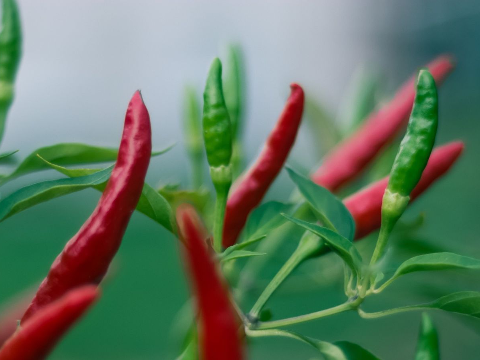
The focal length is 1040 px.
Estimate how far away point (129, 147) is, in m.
0.222
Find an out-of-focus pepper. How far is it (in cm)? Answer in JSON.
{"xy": [213, 332], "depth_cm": 19.4}
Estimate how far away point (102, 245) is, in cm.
22.5
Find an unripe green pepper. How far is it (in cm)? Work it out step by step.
Pixel: (409, 158)
Endpoints: (374, 262), (431, 74)
Apparent size = √((431 − 374)² + (262 − 74)²) = 196 px
Real size ≈ 4.4 cm
Distance = focal length × real size / apparent size = 1040 × 4.4 / 196 = 23.3 cm
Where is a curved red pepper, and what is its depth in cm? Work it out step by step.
Pixel: (104, 217)
Endpoints: (24, 321), (148, 113)
Apparent size = √((148 − 24)² + (321 − 113)²) = 242 px
Real size ≈ 5.2 cm
Distance = focal length × real size / apparent size = 1040 × 5.2 / 242 = 22.3 cm
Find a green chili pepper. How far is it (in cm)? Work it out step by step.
Pixel: (216, 145)
Endpoints: (213, 59), (219, 251)
Apparent size = √((219 − 213)² + (251 − 59)²) = 192 px
Real size ≈ 4.5 cm
Distance = focal length × real size / apparent size = 1040 × 4.5 / 192 = 24.4 cm
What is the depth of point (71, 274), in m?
0.225
